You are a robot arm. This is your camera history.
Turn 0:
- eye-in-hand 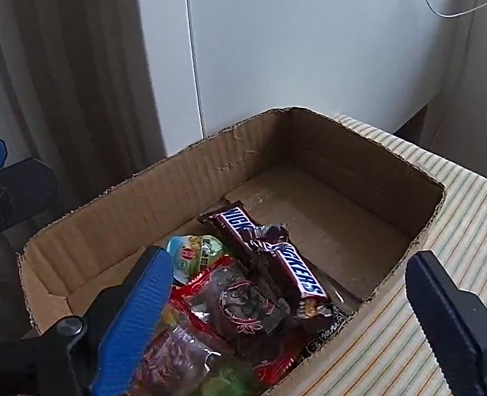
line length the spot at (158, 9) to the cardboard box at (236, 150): 138 mm.
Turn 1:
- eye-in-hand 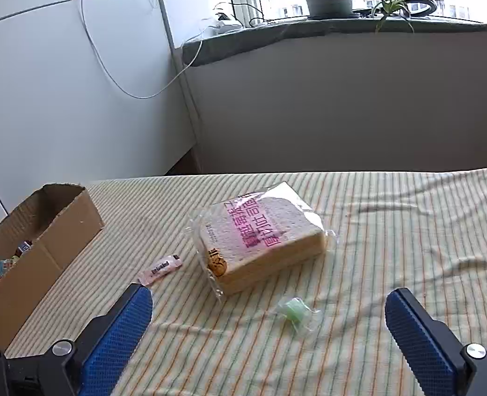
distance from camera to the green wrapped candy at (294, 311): 200 mm.
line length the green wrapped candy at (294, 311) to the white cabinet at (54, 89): 552 mm.
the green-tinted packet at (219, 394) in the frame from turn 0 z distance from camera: 191 mm.
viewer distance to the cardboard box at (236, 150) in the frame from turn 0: 305 mm.
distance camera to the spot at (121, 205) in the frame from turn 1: 413 mm.
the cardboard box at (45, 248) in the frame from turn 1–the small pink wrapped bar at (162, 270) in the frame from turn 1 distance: 158 mm.
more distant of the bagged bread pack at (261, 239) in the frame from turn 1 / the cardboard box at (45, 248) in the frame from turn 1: The cardboard box.
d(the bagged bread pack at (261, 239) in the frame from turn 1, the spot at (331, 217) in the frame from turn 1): 94 mm.
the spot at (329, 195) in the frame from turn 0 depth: 313 mm.
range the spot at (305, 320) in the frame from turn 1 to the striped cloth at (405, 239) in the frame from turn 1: 127 mm.
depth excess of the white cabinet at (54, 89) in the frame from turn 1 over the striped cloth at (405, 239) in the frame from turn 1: 198 mm.
